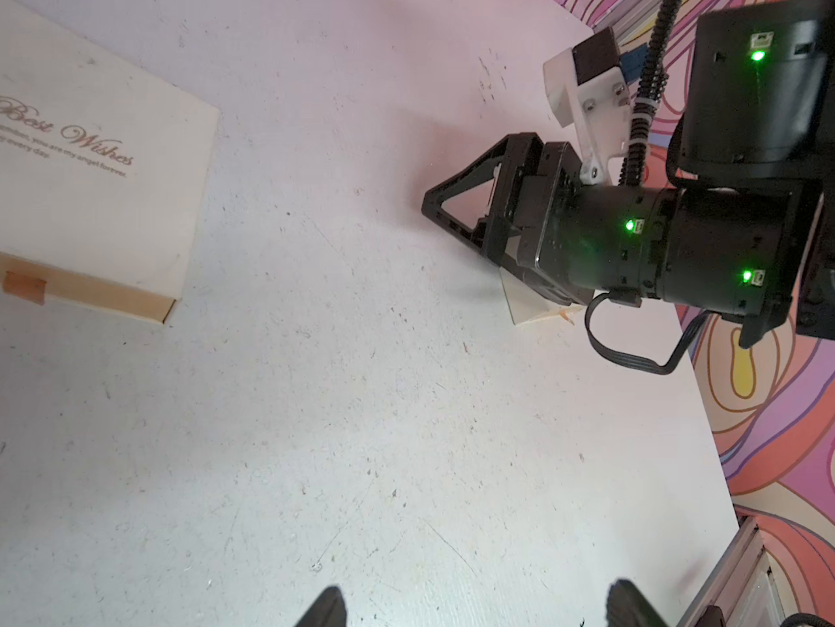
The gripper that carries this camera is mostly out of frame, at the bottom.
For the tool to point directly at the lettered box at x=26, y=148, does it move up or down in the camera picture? up
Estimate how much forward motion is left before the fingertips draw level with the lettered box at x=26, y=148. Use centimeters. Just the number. 10.6
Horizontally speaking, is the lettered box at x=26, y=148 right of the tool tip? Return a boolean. false
